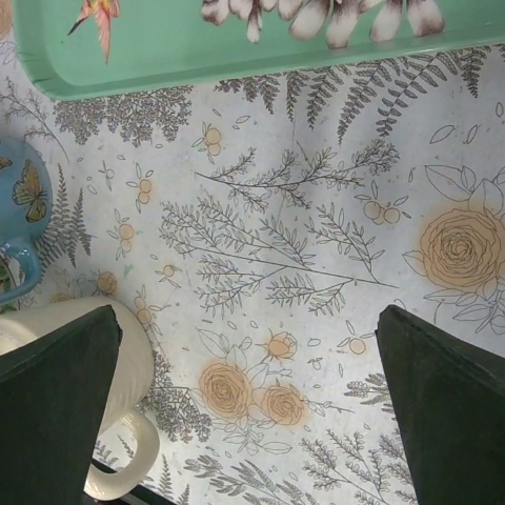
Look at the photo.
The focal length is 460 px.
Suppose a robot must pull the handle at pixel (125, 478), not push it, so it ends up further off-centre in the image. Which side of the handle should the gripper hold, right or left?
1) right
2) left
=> 2
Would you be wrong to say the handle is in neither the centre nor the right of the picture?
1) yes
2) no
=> 2
